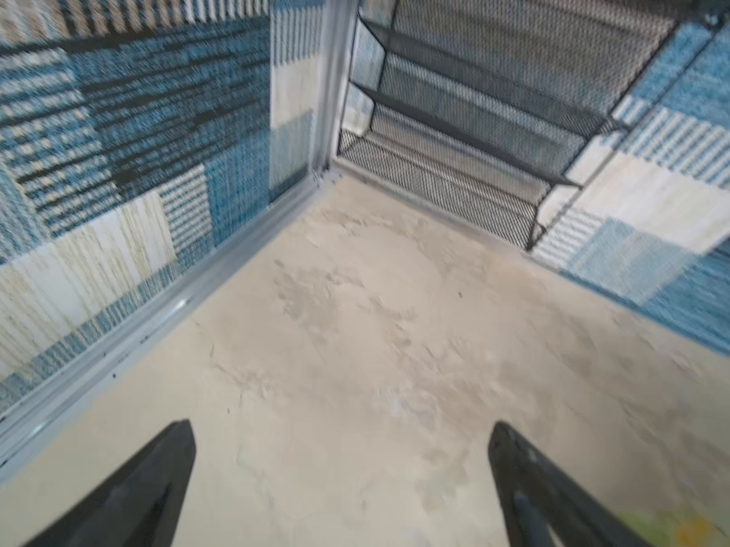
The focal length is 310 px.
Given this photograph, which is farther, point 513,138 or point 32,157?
point 513,138

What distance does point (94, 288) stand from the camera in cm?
31.7

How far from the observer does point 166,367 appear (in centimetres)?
30.9

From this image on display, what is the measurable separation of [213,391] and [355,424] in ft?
0.488

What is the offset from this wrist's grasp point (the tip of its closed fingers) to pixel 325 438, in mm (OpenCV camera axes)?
(-33, 105, 210)

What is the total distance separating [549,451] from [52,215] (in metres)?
0.538

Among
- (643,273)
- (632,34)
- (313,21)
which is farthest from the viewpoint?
(643,273)

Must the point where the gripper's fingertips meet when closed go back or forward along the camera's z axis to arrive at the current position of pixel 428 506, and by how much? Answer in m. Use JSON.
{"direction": "forward", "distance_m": 0.197}

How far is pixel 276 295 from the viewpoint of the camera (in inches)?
15.57

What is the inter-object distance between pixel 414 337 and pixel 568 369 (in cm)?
21.2

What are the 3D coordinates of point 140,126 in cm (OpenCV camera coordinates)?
(-22.4, -13.8, 28.5)

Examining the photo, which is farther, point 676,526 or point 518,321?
point 518,321

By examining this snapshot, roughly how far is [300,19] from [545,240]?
52.1 cm

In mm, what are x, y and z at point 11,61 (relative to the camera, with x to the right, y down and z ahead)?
(-240, -135, 186)

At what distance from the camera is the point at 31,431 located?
25.1cm

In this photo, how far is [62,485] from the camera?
0.237m

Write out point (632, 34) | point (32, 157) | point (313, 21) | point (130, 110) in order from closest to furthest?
point (32, 157)
point (130, 110)
point (632, 34)
point (313, 21)

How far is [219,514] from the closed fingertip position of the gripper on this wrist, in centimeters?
23.6

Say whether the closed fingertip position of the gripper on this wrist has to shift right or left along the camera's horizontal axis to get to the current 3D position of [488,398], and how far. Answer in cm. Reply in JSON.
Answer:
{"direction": "right", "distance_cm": 15.1}

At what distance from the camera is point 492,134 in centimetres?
47.7

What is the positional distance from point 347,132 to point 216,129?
0.783 feet

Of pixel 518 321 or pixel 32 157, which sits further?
pixel 518 321

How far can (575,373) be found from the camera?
1.417 ft

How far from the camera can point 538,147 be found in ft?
1.522

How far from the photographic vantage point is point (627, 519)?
32.9cm

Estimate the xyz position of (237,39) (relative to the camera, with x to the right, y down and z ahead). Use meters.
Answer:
(-0.152, -0.261, 0.348)

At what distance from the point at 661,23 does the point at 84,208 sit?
644 millimetres
